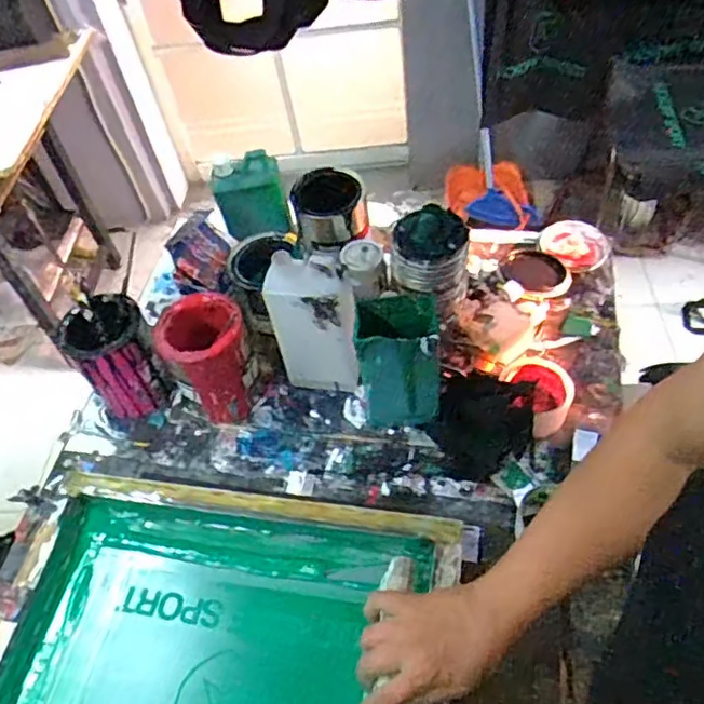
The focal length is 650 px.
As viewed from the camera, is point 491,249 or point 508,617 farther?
point 491,249

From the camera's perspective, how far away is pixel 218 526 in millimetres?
811

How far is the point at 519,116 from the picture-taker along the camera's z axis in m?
1.93

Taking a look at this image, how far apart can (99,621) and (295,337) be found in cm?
40.9

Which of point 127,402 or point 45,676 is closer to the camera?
point 45,676

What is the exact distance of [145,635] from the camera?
0.75m

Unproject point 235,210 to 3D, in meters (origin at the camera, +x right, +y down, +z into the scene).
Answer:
(-0.165, -0.201, 0.921)

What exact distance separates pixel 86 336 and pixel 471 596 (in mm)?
615

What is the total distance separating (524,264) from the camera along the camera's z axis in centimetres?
99.0

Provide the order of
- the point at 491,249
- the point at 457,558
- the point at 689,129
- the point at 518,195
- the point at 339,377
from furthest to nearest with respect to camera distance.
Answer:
the point at 518,195, the point at 689,129, the point at 491,249, the point at 339,377, the point at 457,558

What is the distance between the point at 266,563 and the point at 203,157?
222.5cm

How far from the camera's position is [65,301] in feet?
6.78

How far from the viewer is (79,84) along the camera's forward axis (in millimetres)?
2145

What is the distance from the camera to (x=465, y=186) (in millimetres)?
2493

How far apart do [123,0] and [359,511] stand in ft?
6.75

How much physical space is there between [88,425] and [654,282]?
1.89 m

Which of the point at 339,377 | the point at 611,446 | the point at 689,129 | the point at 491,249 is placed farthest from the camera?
the point at 689,129

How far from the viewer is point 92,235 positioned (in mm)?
2389

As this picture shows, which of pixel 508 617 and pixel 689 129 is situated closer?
pixel 508 617

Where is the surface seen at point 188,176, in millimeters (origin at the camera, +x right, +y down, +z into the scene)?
(-677, -727, 2690)

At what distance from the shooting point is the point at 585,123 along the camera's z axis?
191.7cm

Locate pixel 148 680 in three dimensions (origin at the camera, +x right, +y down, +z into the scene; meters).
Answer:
(-0.227, 0.366, 0.724)

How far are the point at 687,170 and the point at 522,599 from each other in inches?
79.61
